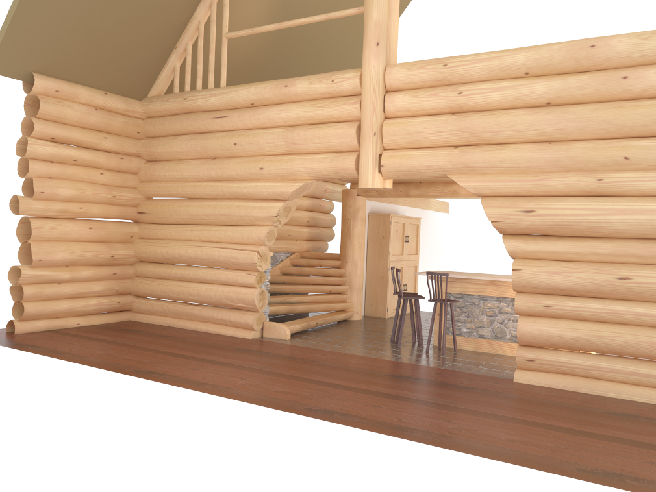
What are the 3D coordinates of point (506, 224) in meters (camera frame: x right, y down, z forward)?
(2.40, -0.28, 7.74)

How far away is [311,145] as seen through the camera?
945 cm

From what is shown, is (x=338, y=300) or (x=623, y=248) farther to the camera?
(x=338, y=300)

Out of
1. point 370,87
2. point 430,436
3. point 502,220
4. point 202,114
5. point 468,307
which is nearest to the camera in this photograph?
point 430,436

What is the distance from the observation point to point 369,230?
532 inches

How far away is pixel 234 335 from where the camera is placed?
10160 mm

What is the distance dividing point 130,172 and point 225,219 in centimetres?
242

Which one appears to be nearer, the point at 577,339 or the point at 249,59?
the point at 577,339

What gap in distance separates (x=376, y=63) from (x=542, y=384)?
16.9 feet

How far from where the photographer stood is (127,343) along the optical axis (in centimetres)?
922

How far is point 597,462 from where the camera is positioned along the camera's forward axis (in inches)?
192

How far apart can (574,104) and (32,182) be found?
874cm

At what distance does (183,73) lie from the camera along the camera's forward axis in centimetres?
1179

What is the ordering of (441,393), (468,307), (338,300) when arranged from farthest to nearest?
1. (338,300)
2. (468,307)
3. (441,393)

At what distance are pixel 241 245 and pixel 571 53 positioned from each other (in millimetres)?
6017

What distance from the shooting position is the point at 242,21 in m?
11.9

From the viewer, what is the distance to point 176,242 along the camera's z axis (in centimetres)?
1103

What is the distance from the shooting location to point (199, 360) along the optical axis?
26.8 ft

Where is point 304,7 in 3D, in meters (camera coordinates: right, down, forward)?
(-0.51, -5.27, 12.73)

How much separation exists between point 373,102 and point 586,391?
16.3 ft

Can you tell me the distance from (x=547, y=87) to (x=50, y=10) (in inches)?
300

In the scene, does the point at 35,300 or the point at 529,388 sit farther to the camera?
the point at 35,300

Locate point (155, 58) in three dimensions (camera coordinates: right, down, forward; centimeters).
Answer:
(-331, -361, 1107)
